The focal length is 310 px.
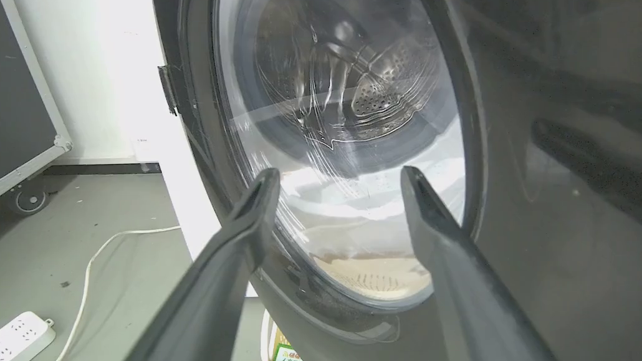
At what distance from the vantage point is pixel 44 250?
85.5 centimetres

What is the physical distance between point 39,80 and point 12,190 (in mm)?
340

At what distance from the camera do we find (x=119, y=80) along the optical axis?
0.96 meters

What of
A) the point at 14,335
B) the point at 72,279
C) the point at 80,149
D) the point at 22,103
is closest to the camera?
the point at 14,335

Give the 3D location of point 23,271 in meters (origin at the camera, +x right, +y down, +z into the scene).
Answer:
(-0.747, 0.228, 0.800)

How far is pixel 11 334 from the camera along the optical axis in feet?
2.04

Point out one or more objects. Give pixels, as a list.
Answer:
- door (574, 191)

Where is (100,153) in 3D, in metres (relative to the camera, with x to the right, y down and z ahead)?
(-0.784, -0.098, 1.116)

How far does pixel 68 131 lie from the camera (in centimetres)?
107.1

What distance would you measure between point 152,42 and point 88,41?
0.74 m

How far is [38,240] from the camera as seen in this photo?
891 millimetres

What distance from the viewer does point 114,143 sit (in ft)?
3.58

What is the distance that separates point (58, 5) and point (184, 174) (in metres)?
0.80

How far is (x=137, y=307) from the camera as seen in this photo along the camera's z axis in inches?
27.13

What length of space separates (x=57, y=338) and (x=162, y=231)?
1.031 feet

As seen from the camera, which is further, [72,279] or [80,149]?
[80,149]

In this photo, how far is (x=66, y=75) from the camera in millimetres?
956

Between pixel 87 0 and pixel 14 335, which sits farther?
pixel 87 0
